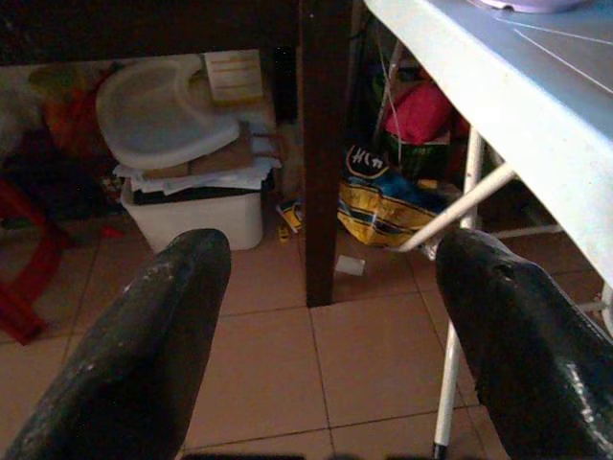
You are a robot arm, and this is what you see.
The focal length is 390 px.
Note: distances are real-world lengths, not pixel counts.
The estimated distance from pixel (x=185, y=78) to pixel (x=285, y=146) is 0.346 metres.
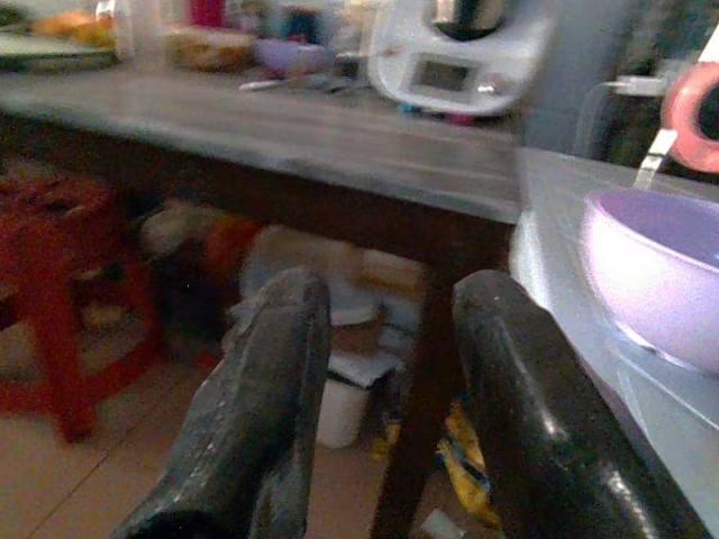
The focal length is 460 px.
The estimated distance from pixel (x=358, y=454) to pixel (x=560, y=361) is 0.990 metres.
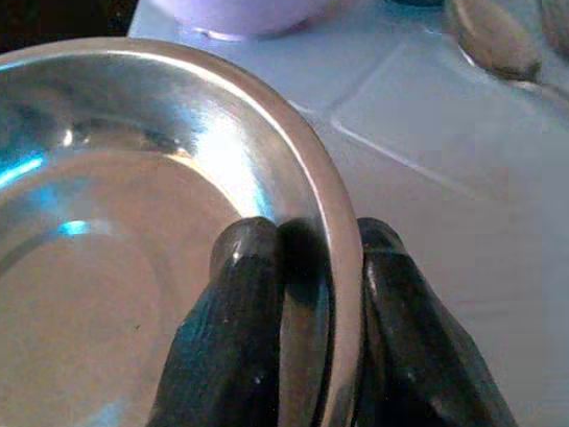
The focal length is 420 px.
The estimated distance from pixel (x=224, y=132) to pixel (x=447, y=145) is 0.085 metres.
